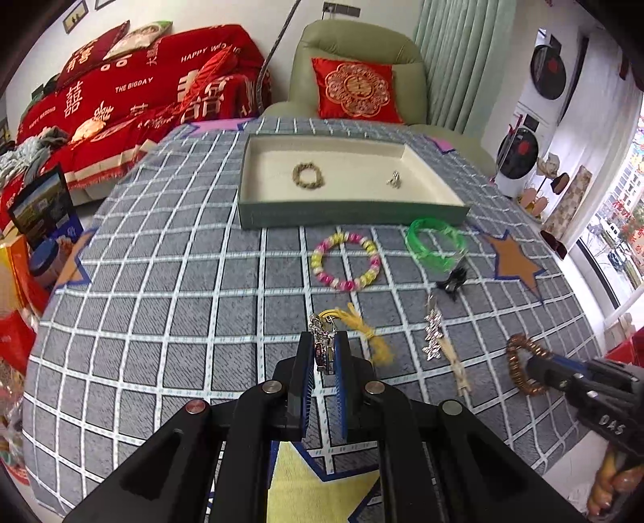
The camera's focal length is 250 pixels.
Which of the point at column 188, row 399 and the point at column 500, row 204 is the camera farther from?
point at column 500, row 204

How far is the point at column 184, row 252 to the point at column 123, row 277 in inches? Roughly is fine. Digits only.
3

Which one is deeper in the image, the point at column 277, row 224 or the point at column 230, row 357?
point at column 277, row 224

Pick the farther one: the point at column 184, row 252 or the point at column 219, row 307.
point at column 184, row 252

In this picture, how far from the camera is the point at column 123, row 277 in inches? Roughly is fine. Digits only.
7

